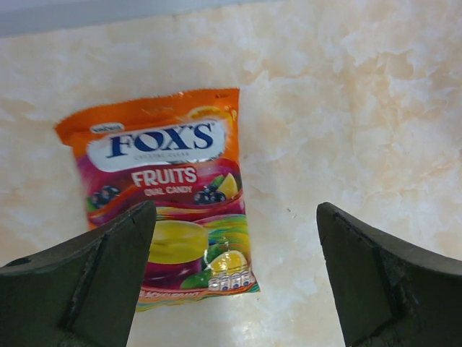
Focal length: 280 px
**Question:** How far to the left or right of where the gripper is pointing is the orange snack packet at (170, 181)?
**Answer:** 4.7 centimeters left to line up with the orange snack packet at (170, 181).

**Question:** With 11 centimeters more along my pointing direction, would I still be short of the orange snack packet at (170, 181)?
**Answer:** Nope

